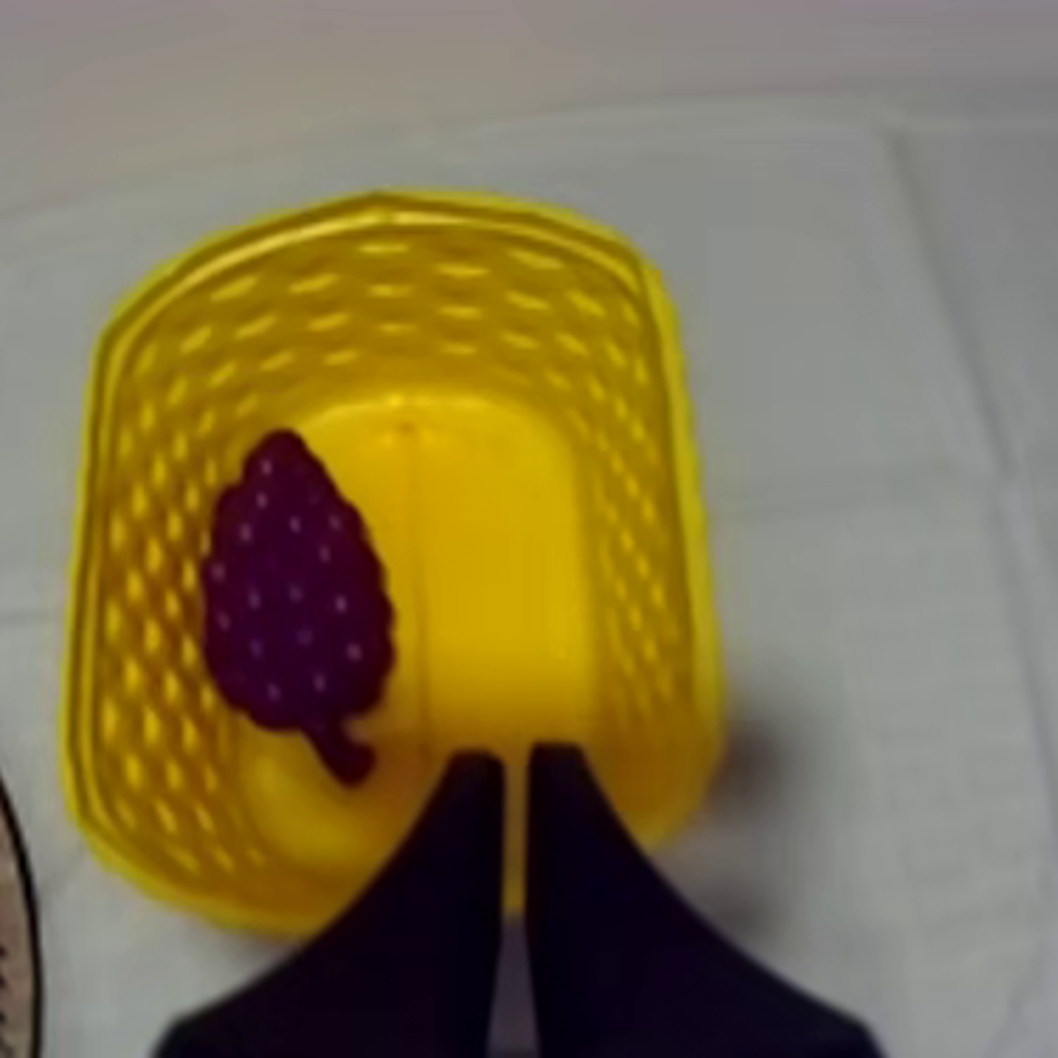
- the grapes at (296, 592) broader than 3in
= no
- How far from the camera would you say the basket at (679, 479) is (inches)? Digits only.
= 11.8
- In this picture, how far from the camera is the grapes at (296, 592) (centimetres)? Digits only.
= 34.2
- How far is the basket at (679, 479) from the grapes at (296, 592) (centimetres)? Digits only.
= 12.8
